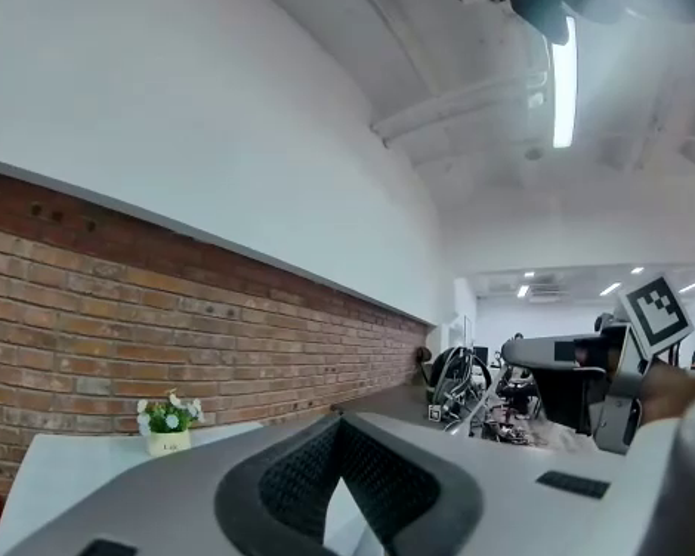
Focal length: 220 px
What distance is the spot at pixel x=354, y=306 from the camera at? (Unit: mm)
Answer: 1427 mm
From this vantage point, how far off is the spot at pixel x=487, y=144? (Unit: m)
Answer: 1.860 m
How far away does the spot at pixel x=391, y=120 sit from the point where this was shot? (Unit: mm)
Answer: 1534 mm
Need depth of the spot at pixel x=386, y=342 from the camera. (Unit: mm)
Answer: 1757 mm
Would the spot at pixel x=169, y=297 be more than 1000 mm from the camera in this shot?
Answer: No
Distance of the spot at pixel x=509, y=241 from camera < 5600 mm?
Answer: Yes
